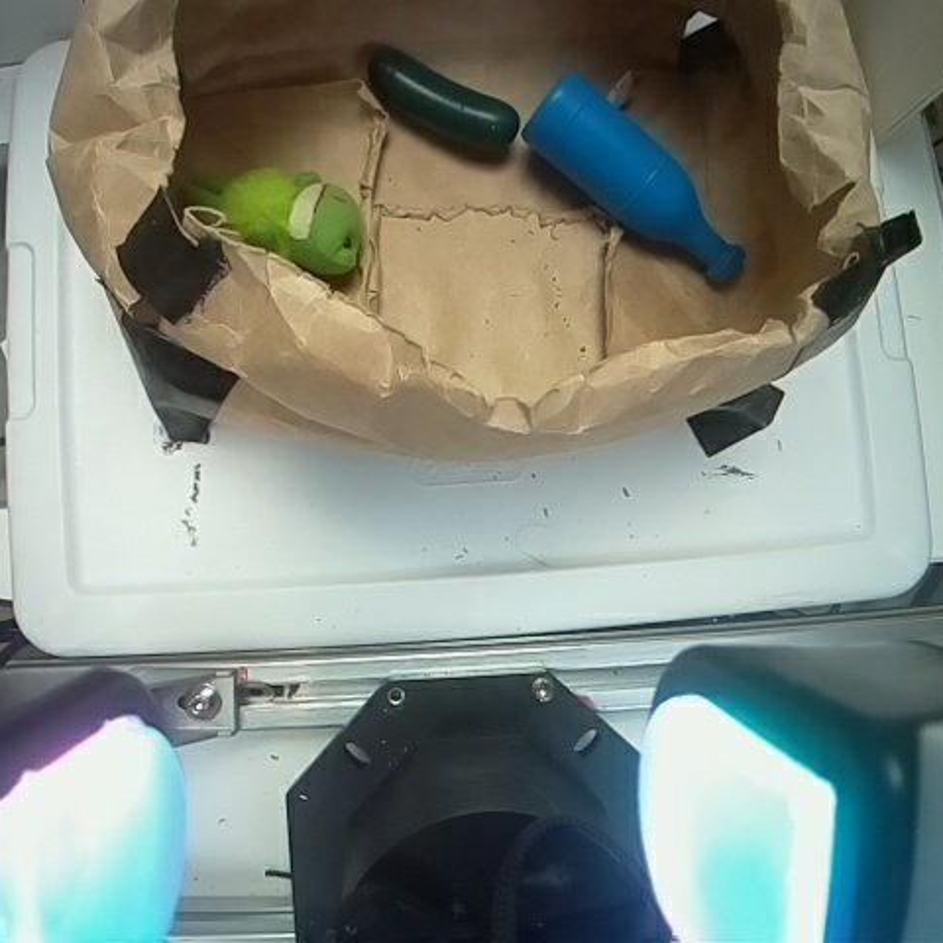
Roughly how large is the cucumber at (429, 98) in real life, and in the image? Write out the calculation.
Physical size ≈ 7.0 cm
Edge pixels: (369, 69), (511, 138)
Apparent size = √((511 − 369)² + (138 − 69)²) = 158 px
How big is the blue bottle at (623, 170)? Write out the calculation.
Physical size ≈ 11.2 cm
Edge pixels: (543, 101), (740, 270)
Apparent size = √((740 − 543)² + (270 − 101)²) = 260 px
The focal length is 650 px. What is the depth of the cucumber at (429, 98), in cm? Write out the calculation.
Depth = focal length × physical size / apparent size = 650 × 7.0 / 158 = 28.8 cm
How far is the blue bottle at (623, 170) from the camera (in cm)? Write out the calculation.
Depth = focal length × physical size / apparent size = 650 × 11.2 / 260 = 28.0 cm
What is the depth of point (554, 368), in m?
0.291
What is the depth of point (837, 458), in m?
0.287
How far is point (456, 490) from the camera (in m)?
0.289
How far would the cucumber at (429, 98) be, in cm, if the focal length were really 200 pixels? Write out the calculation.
Depth = focal length × physical size / apparent size = 200 × 7.0 / 158 = 8.9 cm
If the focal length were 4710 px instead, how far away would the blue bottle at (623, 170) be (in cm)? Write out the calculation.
Depth = focal length × physical size / apparent size = 4710 × 11.2 / 260 = 202.9 cm
